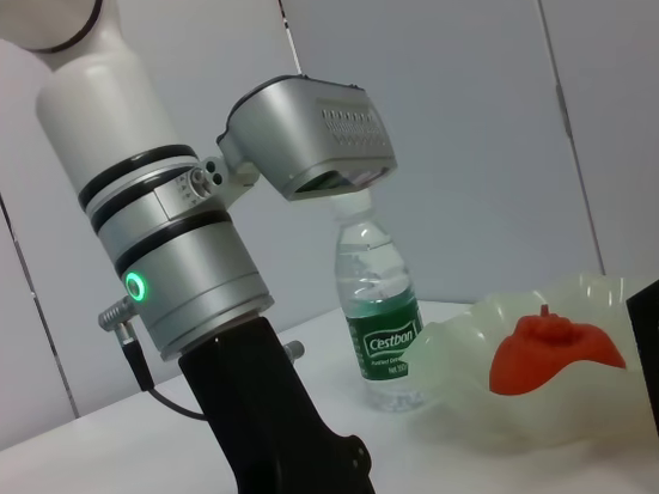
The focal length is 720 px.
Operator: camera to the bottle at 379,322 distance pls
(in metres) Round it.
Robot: 0.56 m
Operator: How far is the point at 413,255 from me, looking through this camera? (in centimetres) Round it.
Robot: 89 cm
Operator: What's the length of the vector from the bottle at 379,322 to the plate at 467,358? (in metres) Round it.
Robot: 0.07 m
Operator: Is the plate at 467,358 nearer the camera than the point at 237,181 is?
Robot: No
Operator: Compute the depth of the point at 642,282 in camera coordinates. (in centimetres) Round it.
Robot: 56 cm
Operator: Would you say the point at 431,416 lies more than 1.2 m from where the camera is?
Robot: No
